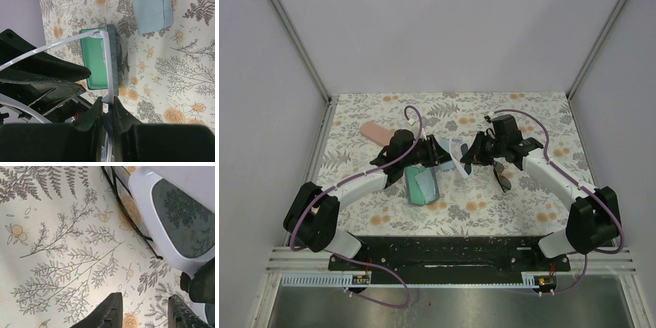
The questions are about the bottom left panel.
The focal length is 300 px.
Prompt: The surface at (87,199) and the surface at (132,291): distance?
[A] 12.4 cm
[B] 6.3 cm
[C] 1.6 cm
[D] 3.2 cm
Response: [A] 12.4 cm

Prompt: i need the depth for the surface at (35,266)
[A] 29.6 cm
[B] 60.8 cm
Response: [A] 29.6 cm

Prompt: What's the distance to the surface at (91,205) from the camera position?
[A] 8.5 cm
[B] 35.3 cm
[C] 71.8 cm
[D] 17.4 cm
Response: [B] 35.3 cm

Prompt: what depth is the surface at (123,174) at
[A] 27.3 cm
[B] 38.8 cm
Response: [B] 38.8 cm

Prompt: Straight-line distance, the surface at (91,205) to the surface at (28,204)?
[A] 7.8 cm
[B] 16.1 cm
Response: [A] 7.8 cm

Prompt: What distance separates the surface at (139,245) from the camera?
[A] 39.6 cm
[B] 21.3 cm
Response: [A] 39.6 cm

